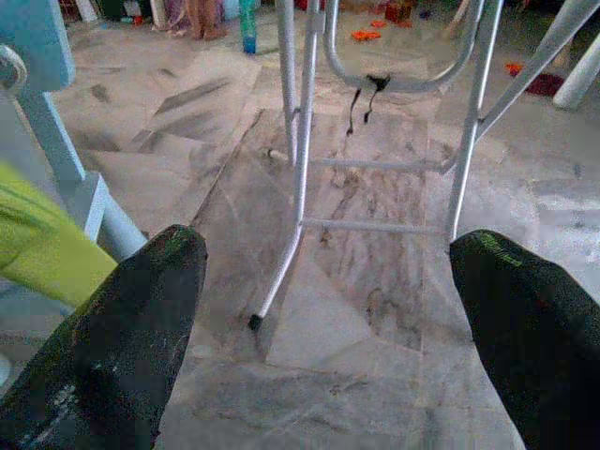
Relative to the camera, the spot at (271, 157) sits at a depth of 1197mm.
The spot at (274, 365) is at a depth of 762mm.
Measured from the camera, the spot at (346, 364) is 765mm away.
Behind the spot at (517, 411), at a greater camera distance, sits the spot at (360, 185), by 1030mm.
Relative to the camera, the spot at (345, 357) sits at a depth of 774mm.
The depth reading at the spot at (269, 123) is 1317mm.
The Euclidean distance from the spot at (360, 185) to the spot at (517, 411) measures 1047mm.
